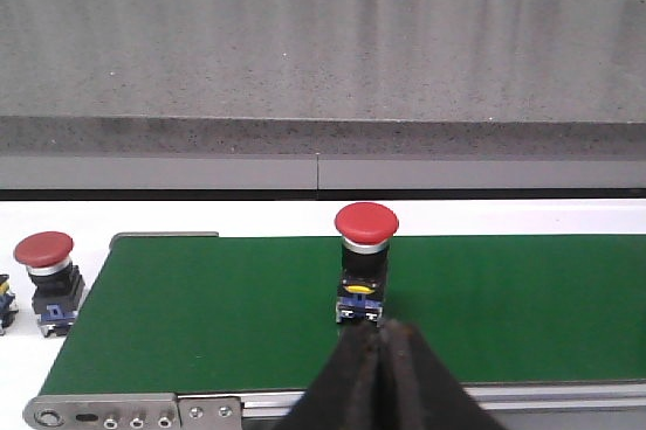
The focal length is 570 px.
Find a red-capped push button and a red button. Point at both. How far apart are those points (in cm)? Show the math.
Red-capped push button: at (45, 248), depth: about 40.9 cm
Red button: at (365, 222), depth: about 34.1 cm
Difference in the image plane: about 22.9 cm
Depth difference = 40.9 - 34.1 = 6.8 cm
Distance = sqrt(difference in the image plane^2 + depth difference^2) = sqrt(22.9^2 + 6.8^2) = 23.9 cm
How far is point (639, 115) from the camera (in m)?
0.601
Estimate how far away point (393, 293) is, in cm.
39.8
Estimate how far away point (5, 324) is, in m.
0.441
